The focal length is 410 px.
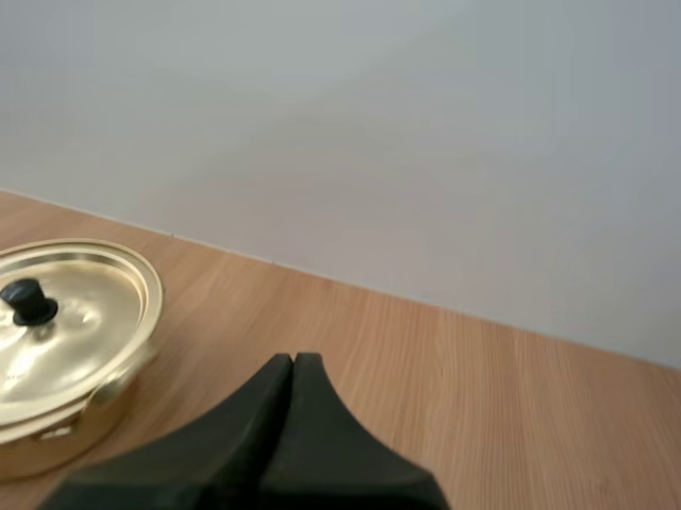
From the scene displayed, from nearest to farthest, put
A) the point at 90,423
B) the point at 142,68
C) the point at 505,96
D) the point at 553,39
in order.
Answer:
the point at 90,423
the point at 553,39
the point at 505,96
the point at 142,68

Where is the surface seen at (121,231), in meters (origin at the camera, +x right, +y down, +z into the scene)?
(-0.277, -0.035, 0.513)

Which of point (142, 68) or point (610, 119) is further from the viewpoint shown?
point (142, 68)

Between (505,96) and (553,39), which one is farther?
(505,96)

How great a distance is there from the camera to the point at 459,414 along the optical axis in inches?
13.99

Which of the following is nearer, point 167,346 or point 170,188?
point 167,346

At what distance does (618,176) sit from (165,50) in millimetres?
426

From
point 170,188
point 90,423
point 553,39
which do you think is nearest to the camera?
point 90,423

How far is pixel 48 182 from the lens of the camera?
529 mm

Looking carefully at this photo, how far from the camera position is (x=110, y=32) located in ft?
1.292

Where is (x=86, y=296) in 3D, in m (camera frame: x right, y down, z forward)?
(-0.192, 0.028, 0.307)

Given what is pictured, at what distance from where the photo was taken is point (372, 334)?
0.423m

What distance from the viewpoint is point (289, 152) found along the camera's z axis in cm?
41.5

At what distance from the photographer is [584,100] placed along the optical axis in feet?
1.059

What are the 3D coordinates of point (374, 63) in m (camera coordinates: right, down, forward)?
(0.026, -0.167, 0.348)

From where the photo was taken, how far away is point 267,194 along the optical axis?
1.477ft

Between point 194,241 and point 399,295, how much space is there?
26.2 cm

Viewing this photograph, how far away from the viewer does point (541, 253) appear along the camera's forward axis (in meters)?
0.403

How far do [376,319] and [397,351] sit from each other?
4.7cm

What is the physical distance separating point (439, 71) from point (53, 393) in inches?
14.17

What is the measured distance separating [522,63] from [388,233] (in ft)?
0.640

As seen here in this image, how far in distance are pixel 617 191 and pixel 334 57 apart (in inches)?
10.66

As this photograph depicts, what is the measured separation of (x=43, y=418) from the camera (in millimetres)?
235
